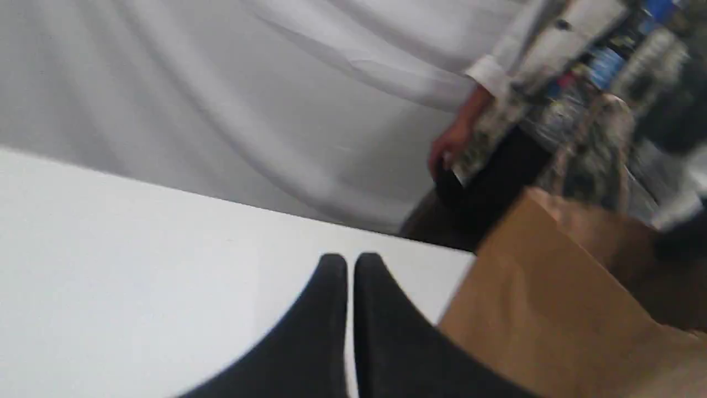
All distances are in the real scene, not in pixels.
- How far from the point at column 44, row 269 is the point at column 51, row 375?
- Approx. 12.9 cm.
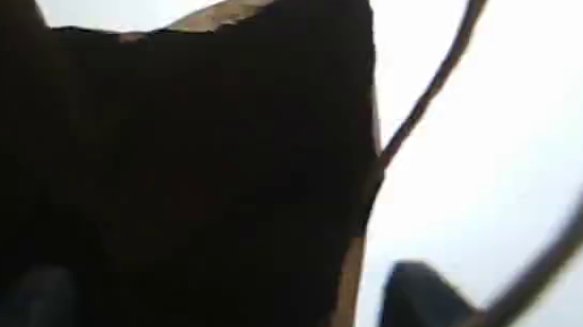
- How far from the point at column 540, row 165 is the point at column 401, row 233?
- Approx. 9.3 cm.
